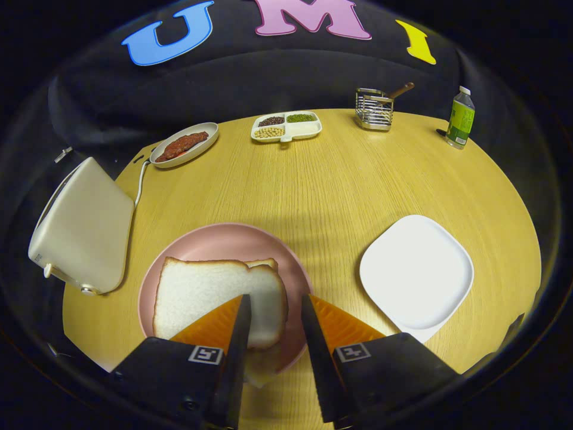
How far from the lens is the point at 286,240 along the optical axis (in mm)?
228

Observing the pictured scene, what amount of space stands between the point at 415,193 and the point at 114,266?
45.9cm

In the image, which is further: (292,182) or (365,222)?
(292,182)

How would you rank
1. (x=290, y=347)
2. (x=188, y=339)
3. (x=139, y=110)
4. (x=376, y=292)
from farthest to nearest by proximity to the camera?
(x=139, y=110), (x=376, y=292), (x=290, y=347), (x=188, y=339)

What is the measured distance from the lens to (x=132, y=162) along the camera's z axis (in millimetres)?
473

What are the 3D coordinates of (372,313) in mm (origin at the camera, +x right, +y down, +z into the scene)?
(87, 110, 158)

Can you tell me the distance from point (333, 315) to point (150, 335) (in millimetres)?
186

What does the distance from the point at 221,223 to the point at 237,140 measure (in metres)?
0.294

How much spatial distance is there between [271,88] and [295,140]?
0.264m

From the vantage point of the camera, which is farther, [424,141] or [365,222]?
[424,141]

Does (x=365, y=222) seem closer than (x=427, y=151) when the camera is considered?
Yes

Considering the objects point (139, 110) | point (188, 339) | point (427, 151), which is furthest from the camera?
point (139, 110)

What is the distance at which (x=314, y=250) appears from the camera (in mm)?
215

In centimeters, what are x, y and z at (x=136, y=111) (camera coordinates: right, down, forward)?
(-50.9, -42.2, 42.8)

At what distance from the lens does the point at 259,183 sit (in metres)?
0.303

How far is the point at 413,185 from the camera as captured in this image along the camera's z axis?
0.842ft

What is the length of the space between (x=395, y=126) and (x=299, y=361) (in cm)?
54.8

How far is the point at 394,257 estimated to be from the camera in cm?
18.9

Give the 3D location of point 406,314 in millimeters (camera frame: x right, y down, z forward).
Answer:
(125, 114, 147)

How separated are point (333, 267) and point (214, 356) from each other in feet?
0.532

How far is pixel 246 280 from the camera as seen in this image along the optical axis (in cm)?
16.5

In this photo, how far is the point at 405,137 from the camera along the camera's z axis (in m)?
0.349

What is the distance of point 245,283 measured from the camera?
0.163 m
